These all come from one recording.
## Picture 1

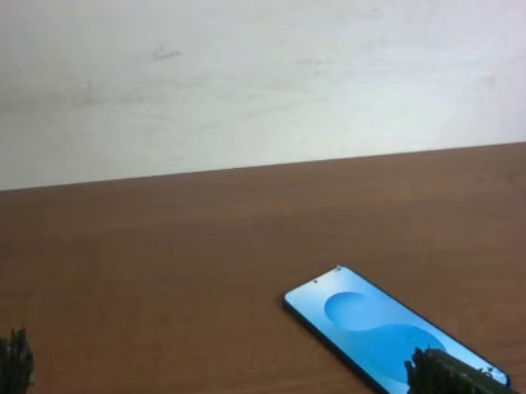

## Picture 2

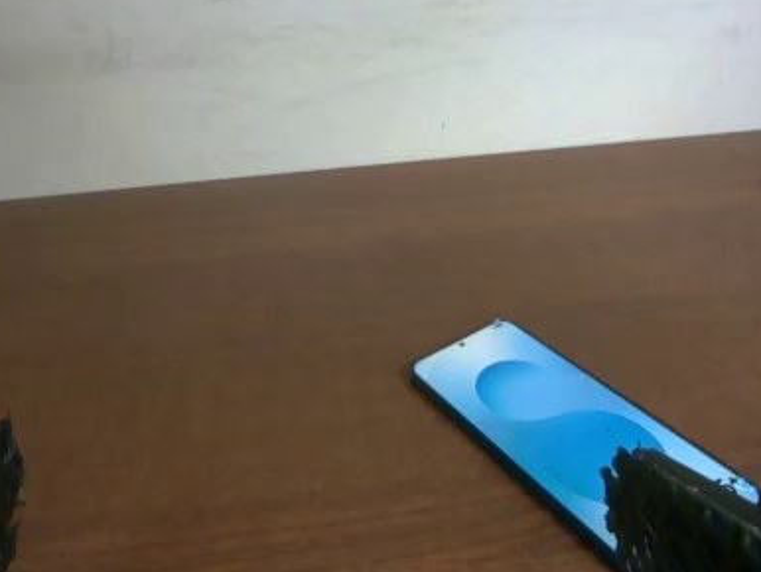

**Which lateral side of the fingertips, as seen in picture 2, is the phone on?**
Right

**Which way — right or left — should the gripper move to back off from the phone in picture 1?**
Left

